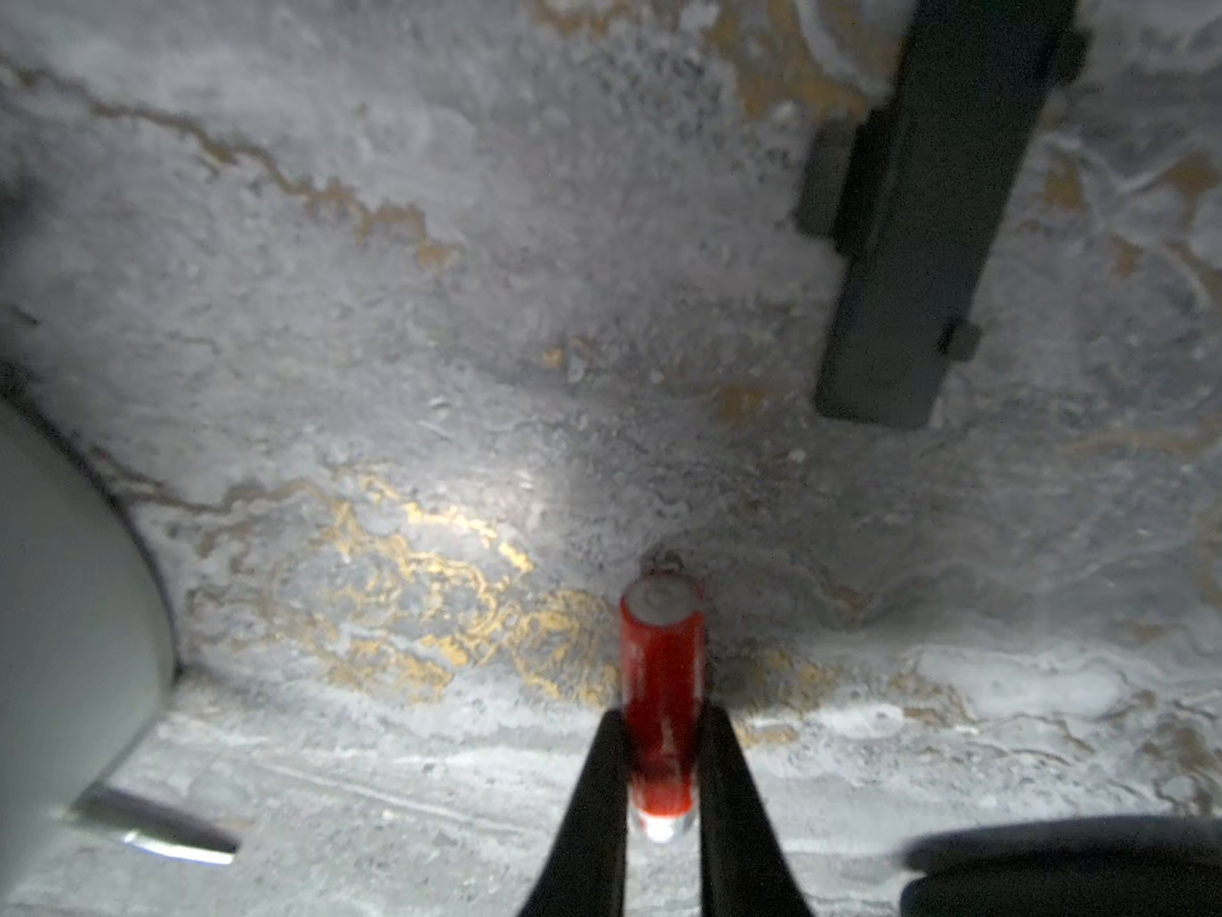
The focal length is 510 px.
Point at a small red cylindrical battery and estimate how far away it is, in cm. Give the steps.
Position in the image: (664, 651)
Endpoints: (662, 569), (665, 841)
Apparent size = √((665 - 662)² + (841 - 569)²) = 272 px
Physical size ≈ 4.8 cm
Distance from the camera = focal length · physical size / apparent size = 510 · 4.8 / 272 = 9.0 cm
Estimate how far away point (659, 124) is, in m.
0.064
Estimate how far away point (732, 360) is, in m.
0.075
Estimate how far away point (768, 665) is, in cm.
9.7
